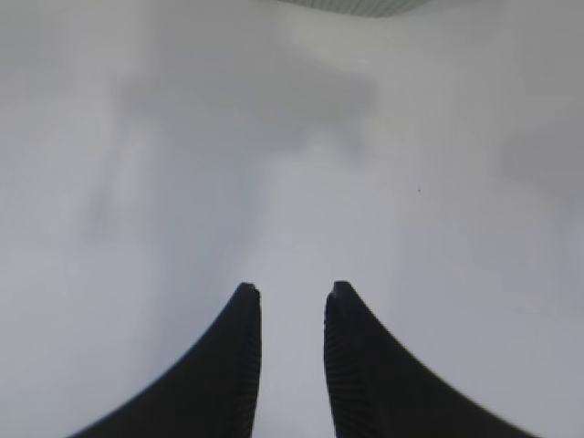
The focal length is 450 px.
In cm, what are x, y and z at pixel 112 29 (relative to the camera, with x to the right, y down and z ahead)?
(-11.8, -11.2, 29.4)

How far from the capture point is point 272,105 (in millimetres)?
298

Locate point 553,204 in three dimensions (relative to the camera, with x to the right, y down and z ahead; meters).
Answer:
(0.174, 0.002, 0.303)

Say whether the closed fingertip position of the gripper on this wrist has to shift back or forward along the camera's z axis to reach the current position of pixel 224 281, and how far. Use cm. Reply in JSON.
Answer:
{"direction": "forward", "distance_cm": 17.7}

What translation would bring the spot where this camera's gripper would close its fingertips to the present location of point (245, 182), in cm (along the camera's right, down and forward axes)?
(-3.1, -3.8, 17.7)

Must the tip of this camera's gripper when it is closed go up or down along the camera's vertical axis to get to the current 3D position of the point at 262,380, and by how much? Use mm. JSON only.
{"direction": "down", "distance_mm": 94}

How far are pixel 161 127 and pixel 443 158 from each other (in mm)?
188

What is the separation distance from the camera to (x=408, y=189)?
301mm

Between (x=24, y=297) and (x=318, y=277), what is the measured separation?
0.634 feet

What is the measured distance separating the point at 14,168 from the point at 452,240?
0.960 feet

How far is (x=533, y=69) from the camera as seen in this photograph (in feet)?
0.987

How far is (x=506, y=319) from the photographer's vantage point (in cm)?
30.4

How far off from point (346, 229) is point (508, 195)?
0.111 meters

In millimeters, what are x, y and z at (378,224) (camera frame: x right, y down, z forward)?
(57, 15, 301)

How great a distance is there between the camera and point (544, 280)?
11.96 inches

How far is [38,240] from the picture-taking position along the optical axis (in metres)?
0.296

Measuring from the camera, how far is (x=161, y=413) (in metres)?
0.065

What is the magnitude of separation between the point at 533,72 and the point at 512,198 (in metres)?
0.085

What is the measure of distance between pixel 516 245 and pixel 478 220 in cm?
3.0

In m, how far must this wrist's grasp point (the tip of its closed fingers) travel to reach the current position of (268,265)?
0.179

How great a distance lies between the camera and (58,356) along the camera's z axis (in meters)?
0.297

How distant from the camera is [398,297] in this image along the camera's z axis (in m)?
0.302
